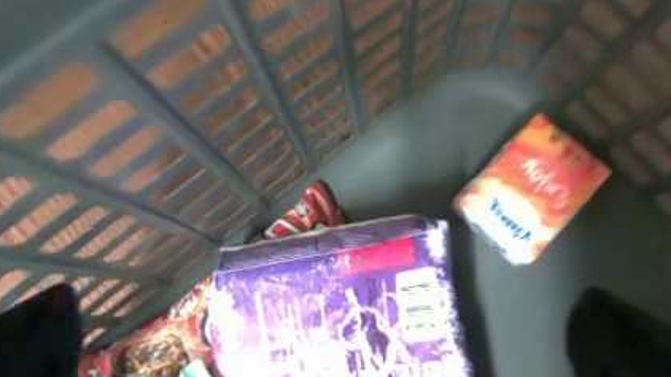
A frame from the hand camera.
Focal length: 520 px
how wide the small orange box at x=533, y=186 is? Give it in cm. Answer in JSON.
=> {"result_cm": 5.5}
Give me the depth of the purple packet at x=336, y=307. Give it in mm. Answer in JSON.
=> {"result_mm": 244}
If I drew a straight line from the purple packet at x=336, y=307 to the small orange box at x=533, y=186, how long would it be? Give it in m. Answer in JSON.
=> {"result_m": 0.139}
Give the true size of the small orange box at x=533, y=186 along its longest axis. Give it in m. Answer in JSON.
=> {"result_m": 0.080}
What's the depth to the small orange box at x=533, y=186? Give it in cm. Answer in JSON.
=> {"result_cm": 30.0}
